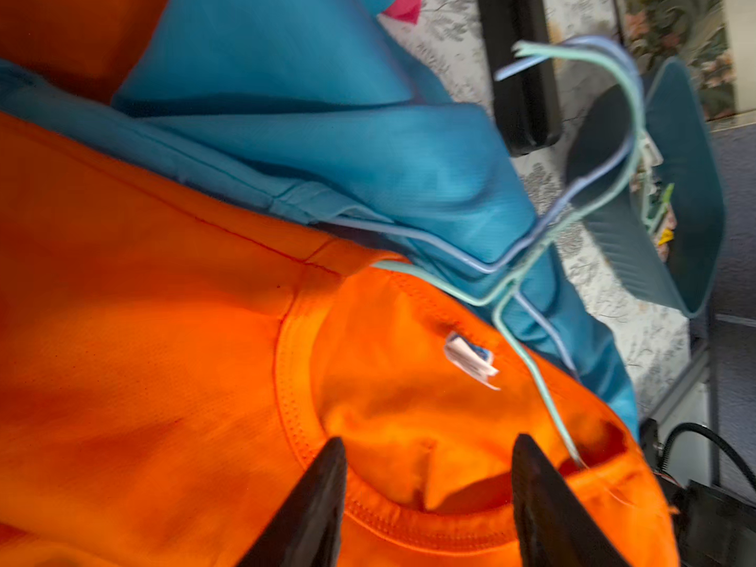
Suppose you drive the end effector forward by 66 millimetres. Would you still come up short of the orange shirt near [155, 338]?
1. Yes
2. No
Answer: 2.
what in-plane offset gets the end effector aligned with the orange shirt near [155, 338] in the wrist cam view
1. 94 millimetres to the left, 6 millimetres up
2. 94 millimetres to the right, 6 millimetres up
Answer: 1.
